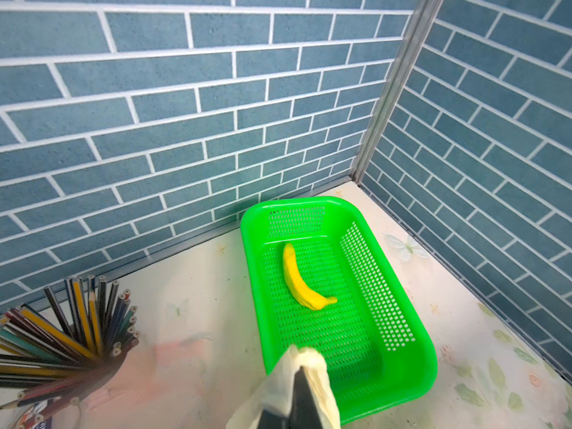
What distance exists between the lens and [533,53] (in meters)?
0.429

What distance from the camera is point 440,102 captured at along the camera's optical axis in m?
0.562

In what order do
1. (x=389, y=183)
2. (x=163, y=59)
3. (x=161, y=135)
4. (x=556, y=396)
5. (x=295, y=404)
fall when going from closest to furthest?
(x=295, y=404), (x=163, y=59), (x=161, y=135), (x=556, y=396), (x=389, y=183)

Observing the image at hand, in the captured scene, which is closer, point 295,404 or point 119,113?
point 295,404

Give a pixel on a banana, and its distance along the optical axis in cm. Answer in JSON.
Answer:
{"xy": [297, 278], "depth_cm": 47.4}

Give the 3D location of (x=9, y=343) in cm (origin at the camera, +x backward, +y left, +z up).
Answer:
(-24.3, 29.2, -12.6)

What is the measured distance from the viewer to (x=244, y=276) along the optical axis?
0.505 meters

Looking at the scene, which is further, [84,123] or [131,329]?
[84,123]

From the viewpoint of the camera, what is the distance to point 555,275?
1.563 ft

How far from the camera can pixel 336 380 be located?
397 mm

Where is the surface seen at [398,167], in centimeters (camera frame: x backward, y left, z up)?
(-69.2, -32.0, 12.1)

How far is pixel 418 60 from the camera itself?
0.578 metres

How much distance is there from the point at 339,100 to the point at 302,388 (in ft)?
1.915

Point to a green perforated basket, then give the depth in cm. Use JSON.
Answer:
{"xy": [416, 334], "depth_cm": 38.0}

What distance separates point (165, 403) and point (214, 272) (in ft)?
0.723

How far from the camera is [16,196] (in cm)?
32.2

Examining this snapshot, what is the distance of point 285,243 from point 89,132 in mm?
375

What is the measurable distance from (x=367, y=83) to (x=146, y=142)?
492 millimetres

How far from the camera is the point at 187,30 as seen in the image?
0.324 meters
